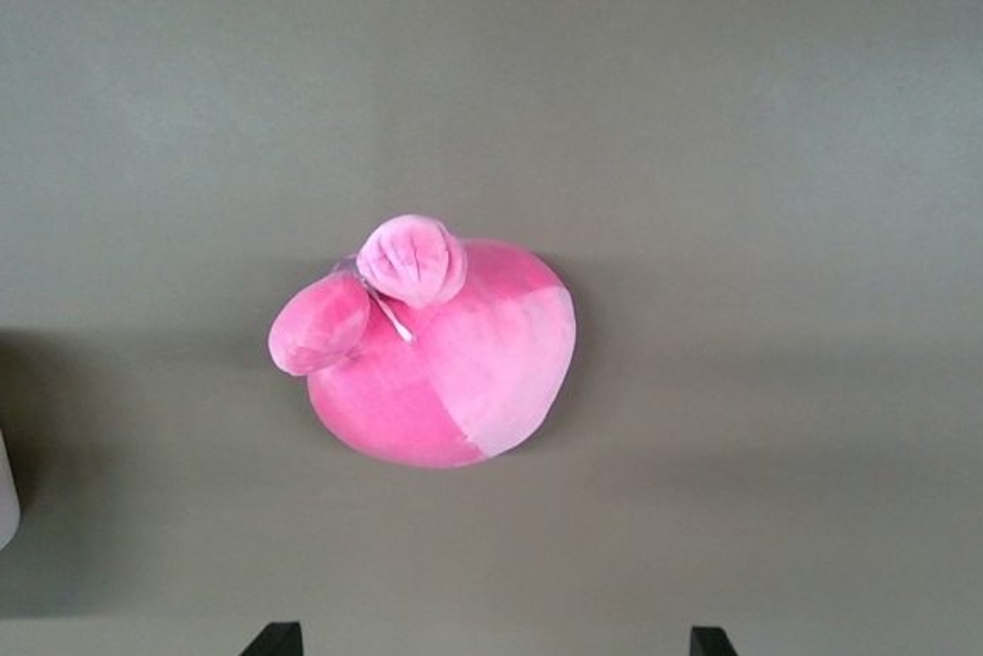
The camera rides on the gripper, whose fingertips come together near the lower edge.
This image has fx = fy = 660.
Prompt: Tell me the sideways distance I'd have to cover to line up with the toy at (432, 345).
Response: 52mm left

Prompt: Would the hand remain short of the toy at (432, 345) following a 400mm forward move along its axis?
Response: no

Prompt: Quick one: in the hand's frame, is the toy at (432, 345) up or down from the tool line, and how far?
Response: 68mm up

